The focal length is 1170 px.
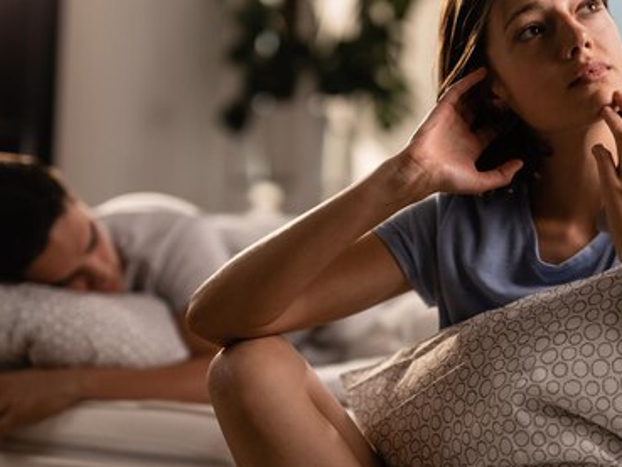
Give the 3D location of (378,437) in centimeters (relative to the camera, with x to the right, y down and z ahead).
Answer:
(8, 23, 134)

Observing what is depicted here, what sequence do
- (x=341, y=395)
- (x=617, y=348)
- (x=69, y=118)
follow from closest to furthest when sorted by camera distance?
(x=617, y=348)
(x=341, y=395)
(x=69, y=118)

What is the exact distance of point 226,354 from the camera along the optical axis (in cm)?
129

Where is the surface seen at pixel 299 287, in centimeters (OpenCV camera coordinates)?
(-1, 6, 128)

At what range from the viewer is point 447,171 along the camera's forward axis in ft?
4.30

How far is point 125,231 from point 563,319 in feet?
3.62

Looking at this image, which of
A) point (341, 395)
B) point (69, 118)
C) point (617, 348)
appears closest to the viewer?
point (617, 348)

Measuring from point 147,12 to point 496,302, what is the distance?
326cm

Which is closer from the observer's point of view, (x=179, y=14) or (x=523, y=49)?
(x=523, y=49)

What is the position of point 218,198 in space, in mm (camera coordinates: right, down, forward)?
(-397, -152, 5014)

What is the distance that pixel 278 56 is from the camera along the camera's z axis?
4704mm

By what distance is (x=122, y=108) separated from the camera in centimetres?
416

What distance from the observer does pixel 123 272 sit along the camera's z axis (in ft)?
6.86

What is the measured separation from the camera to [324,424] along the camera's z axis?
1264 millimetres

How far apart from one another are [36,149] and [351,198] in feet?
8.26

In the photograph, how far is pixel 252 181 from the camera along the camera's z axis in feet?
16.1

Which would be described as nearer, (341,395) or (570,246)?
(570,246)

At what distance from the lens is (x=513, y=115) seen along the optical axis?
1.40m

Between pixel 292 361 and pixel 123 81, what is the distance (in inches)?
120

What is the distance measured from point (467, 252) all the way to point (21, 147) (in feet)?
7.57

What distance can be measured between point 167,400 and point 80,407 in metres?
0.13

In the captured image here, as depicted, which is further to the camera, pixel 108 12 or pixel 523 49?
pixel 108 12

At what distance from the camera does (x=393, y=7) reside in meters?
4.82
